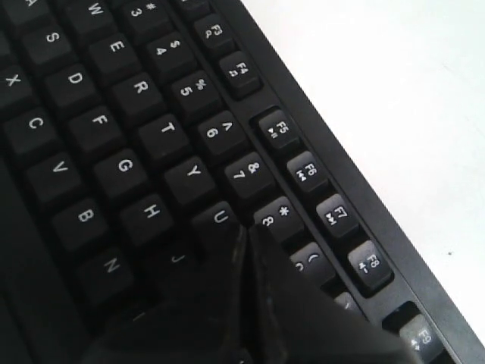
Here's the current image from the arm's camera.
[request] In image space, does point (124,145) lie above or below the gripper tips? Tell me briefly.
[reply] Point (124,145) appears above the gripper tips in the picture.
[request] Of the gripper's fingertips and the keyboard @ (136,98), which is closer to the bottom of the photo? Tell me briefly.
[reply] The gripper's fingertips are closer to the bottom edge than the keyboard @ (136,98).
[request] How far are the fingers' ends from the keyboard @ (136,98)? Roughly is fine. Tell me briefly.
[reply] Straight-line range from the fingertips to the keyboard: 7 centimeters.
